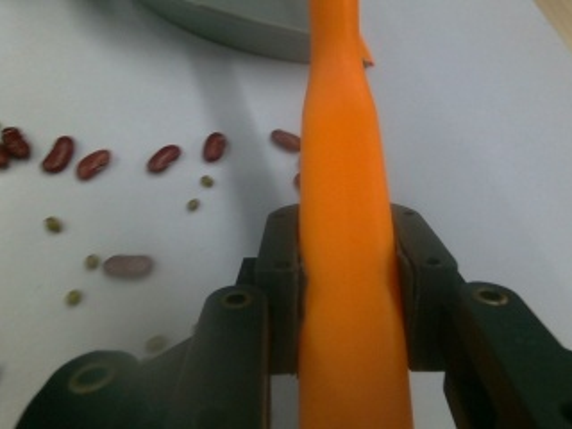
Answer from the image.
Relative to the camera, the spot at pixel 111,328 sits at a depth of 13 cm.
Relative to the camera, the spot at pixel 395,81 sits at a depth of 22 cm.
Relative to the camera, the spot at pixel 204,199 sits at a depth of 16 cm.
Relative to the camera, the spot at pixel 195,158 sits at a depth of 17 cm.
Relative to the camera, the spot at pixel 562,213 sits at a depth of 19 cm.
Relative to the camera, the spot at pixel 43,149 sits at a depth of 16 cm.
